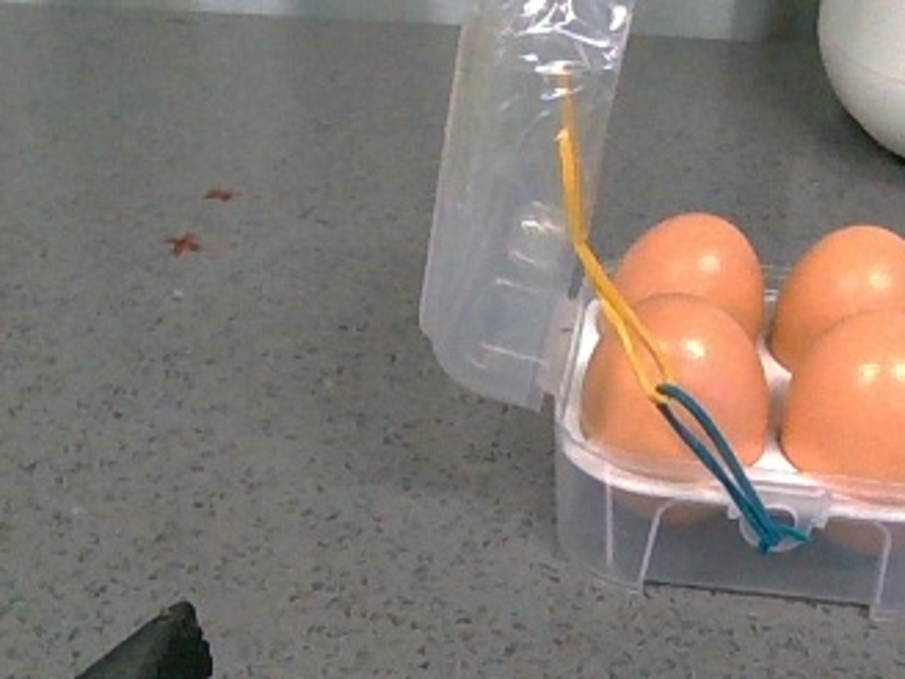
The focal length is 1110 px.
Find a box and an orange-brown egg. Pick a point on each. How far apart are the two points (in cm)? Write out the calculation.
Box: at (509, 313), depth ~ 23.5 cm
Orange-brown egg: at (881, 396), depth ~ 23.0 cm
Gap in the image plane ~ 8.0 cm
Depth gap = 23.5 - 23.0 = 0.5 cm
Total distance = sqrt(gap in the image plane**2 + depth gap**2) = sqrt(8.0**2 + 0.5**2) = 8.0 cm
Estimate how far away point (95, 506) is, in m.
0.267
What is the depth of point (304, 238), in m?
0.404
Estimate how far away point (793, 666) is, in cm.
23.4
